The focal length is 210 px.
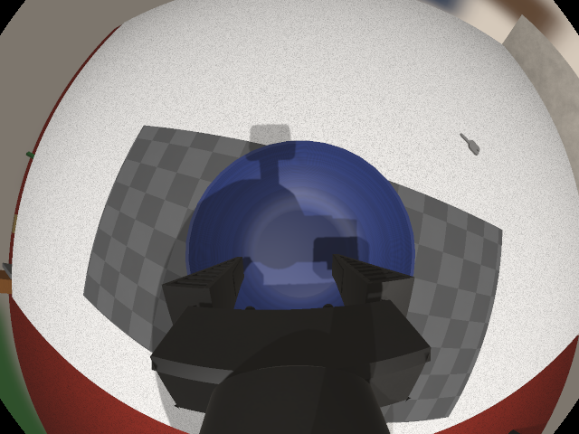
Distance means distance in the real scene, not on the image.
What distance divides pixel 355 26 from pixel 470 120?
268 millimetres

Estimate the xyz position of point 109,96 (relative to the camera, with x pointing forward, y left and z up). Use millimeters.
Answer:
(264, 355, 239)

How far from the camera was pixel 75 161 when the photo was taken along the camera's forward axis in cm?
23.3

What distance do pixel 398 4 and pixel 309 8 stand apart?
302 mm

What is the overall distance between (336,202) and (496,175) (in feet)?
0.841

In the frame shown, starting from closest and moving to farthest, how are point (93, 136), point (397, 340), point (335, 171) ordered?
1. point (397, 340)
2. point (335, 171)
3. point (93, 136)

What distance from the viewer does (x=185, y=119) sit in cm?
22.8

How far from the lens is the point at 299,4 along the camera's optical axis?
12.05 inches

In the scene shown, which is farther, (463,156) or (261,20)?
(261,20)

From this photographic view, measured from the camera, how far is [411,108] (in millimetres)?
222

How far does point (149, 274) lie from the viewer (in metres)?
0.184

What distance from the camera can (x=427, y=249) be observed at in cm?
18.0

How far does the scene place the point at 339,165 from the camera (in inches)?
6.77

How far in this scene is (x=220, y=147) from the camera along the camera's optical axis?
213mm

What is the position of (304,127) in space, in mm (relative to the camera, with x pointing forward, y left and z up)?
(216, -16, 96)

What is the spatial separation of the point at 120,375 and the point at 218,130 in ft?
1.106

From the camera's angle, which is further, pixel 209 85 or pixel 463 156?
pixel 209 85

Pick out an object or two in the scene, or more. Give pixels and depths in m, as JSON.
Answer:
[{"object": "key", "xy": [471, 145], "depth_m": 0.204}, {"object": "bowl", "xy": [298, 223], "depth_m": 0.187}]
